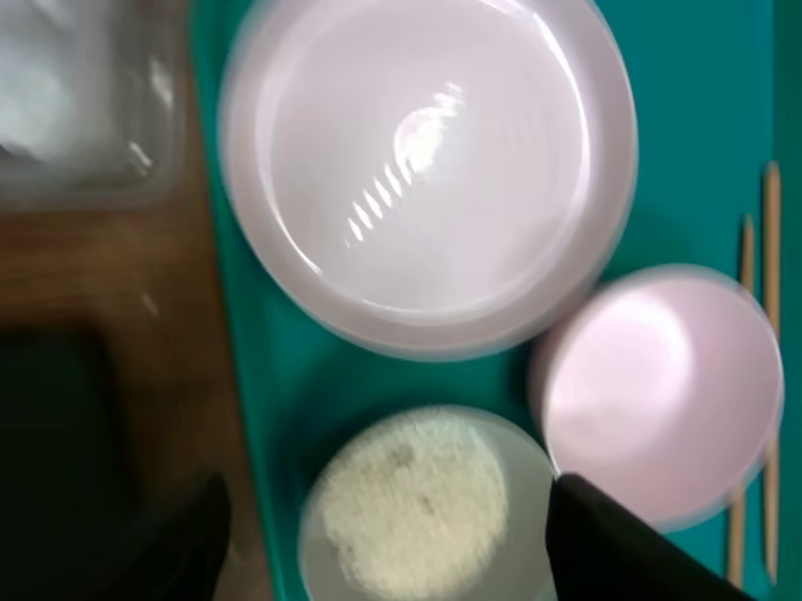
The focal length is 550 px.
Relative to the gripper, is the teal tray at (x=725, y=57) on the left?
no
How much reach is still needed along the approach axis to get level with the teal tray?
roughly 23.4 cm
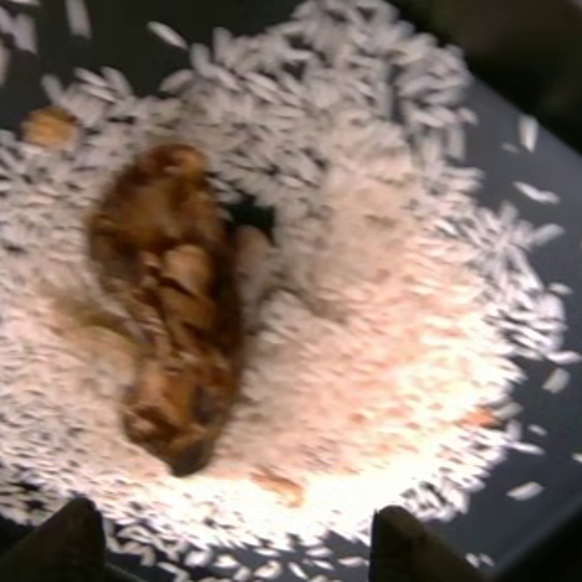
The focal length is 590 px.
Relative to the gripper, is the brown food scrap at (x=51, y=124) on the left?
yes
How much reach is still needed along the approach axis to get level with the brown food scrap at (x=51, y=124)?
roughly 5.7 cm
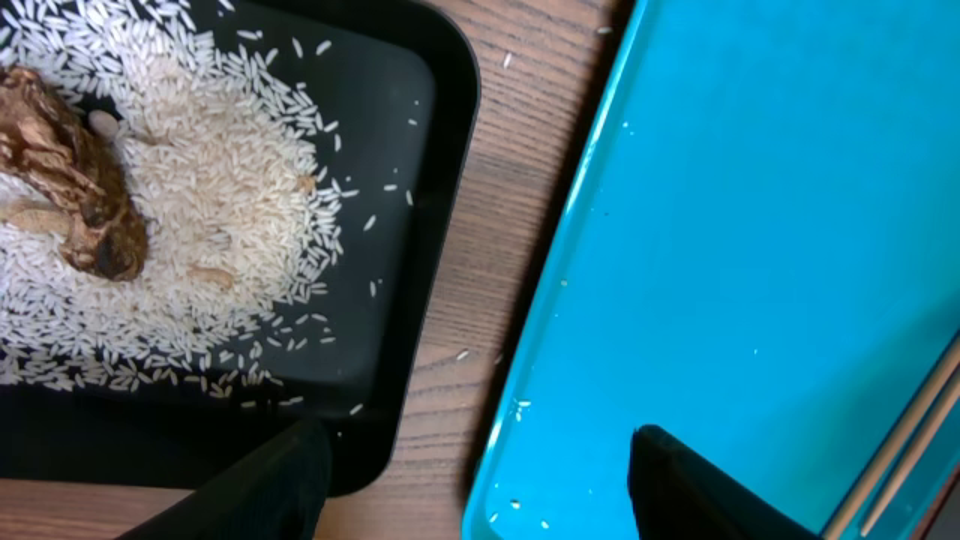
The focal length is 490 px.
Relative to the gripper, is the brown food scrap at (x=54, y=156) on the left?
yes
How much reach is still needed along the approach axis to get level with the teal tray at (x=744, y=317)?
roughly 14.6 cm
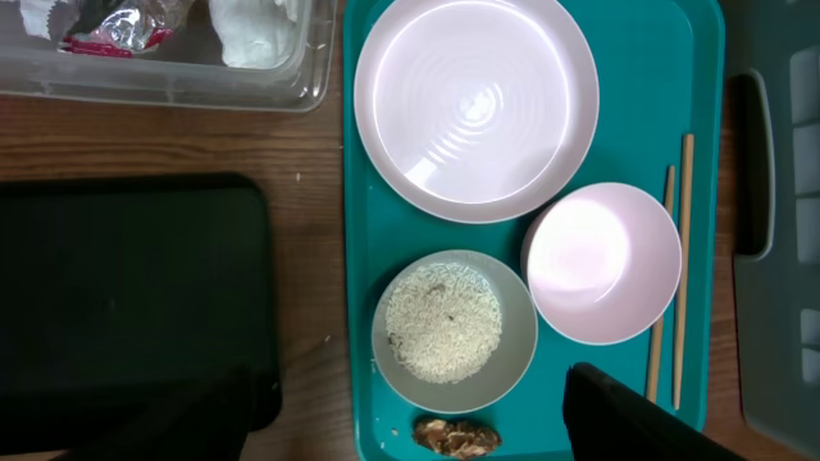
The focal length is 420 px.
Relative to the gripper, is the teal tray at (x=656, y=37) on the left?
no
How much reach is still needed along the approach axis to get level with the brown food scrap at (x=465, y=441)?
roughly 15.3 cm
